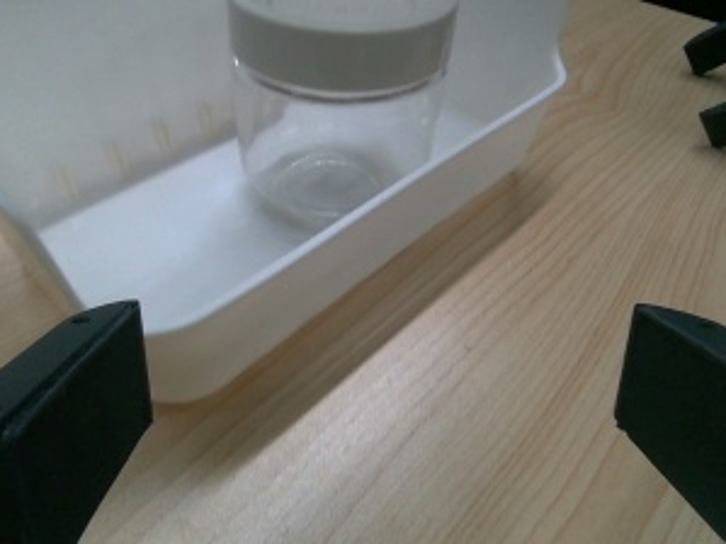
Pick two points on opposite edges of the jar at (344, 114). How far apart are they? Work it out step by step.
True span ≈ 7.3 cm
Endpoints: (236, 114), (435, 114)
Span in pixels = 435 - 236 = 199 px
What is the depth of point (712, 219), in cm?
24.8
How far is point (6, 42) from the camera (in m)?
0.187
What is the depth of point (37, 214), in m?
0.222
